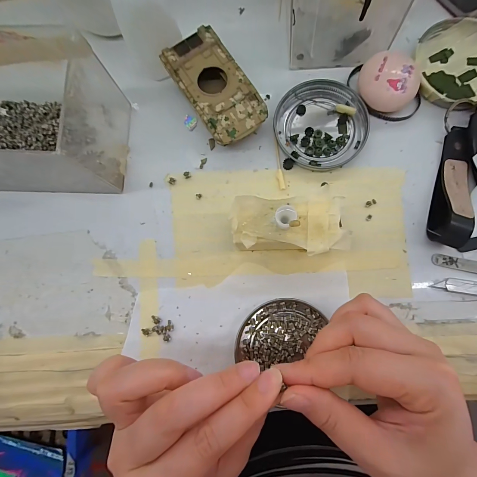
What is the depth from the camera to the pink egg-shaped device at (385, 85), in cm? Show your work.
Edge pixels: (357, 81), (420, 81)
True span across the view ≈ 5.3 cm
Span in the image = 420 - 357 = 63 px
Focal length ≈ 260 px
Depth = focal length · true span / span in the image = 260 · 5.3 / 63 = 21.9 cm
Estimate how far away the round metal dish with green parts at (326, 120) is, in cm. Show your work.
Edge pixels: (272, 125), (369, 125)
True span across the view ≈ 8.4 cm
Span in the image = 369 - 272 = 97 px
Depth = focal length · true span / span in the image = 260 · 8.4 / 97 = 22.5 cm
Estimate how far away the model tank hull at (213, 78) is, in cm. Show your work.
Edge pixels: (183, 39), (248, 135)
True span across the view ≈ 10.0 cm
Span in the image = √((248 - 183)² + (135 - 39)²) = 116 px
Depth = focal length · true span / span in the image = 260 · 10.0 / 116 = 22.4 cm
